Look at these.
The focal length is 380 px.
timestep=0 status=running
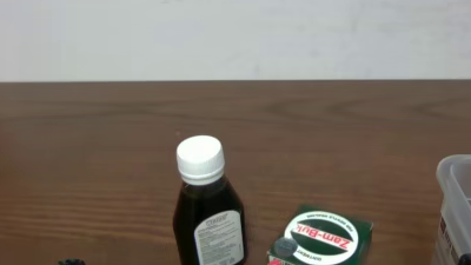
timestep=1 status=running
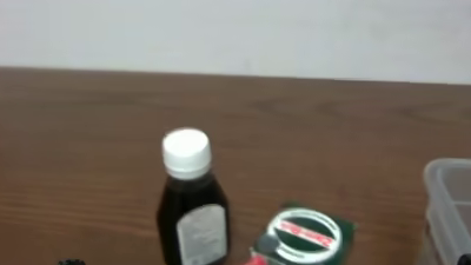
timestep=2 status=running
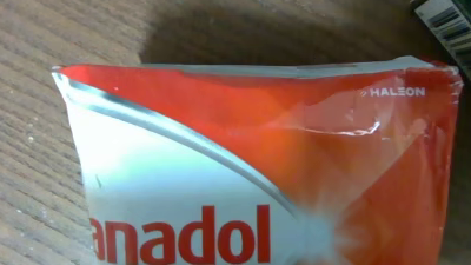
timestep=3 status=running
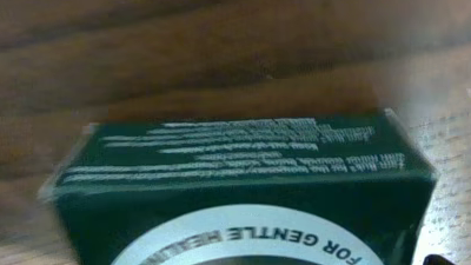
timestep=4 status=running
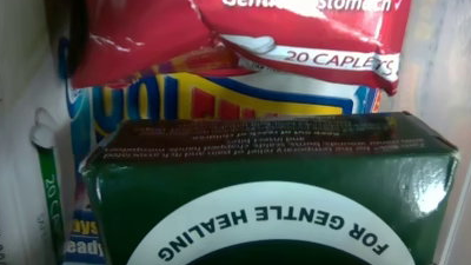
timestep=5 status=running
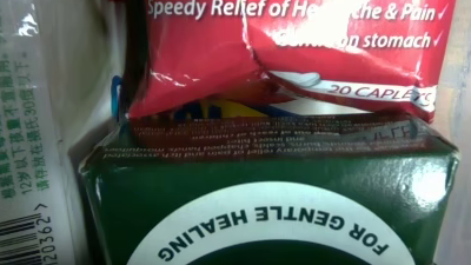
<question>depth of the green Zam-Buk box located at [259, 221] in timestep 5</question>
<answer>Looks like 64 mm.</answer>
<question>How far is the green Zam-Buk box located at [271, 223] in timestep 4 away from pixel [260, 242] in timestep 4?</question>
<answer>They're about 4 mm apart.</answer>
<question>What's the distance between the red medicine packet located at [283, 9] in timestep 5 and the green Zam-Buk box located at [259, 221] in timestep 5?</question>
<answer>~37 mm</answer>
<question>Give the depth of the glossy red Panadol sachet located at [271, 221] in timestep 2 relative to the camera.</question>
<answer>Roughly 62 mm from the viewpoint.</answer>
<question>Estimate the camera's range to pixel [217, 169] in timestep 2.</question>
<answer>62 mm or so.</answer>
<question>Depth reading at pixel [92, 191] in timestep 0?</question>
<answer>Maybe 402 mm.</answer>
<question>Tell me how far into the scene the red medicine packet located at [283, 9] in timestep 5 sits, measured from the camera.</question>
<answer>Roughly 68 mm.</answer>
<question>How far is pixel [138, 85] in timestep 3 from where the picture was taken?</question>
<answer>Looks like 79 mm.</answer>
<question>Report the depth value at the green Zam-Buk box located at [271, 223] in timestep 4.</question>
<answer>Approximately 65 mm.</answer>
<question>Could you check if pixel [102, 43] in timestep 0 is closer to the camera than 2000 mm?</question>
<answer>yes</answer>
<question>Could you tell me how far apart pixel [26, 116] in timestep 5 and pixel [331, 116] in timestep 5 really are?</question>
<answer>Estimated: 57 mm.</answer>
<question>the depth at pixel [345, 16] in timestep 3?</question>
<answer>It's roughly 73 mm from the lens.</answer>
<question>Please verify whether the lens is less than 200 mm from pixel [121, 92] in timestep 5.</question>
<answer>yes</answer>
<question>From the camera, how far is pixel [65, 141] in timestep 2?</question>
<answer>Its depth is about 109 mm.</answer>
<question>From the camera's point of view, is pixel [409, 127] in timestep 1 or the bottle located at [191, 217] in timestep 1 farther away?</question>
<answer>Pixel [409, 127] in timestep 1, by depth.</answer>
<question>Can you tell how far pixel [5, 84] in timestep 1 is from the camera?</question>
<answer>About 609 mm from the camera.</answer>
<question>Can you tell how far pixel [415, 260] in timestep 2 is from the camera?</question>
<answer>Estimated at 63 mm.</answer>
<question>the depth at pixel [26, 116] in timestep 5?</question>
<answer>Depth: 69 mm.</answer>
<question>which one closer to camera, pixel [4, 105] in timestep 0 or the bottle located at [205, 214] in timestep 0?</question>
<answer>The bottle located at [205, 214] in timestep 0 is closest.</answer>
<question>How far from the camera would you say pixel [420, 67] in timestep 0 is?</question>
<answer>It's roughly 568 mm from the lens.</answer>
